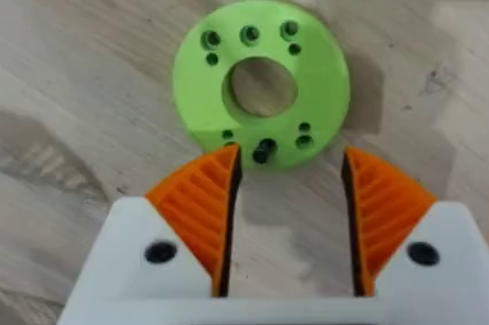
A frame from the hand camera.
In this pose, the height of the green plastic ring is 1 in.
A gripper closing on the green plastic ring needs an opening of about 3 in.
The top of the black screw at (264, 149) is 1 in above the table.
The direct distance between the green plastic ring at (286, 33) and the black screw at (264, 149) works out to 2 in.
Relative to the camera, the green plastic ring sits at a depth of 8 in.
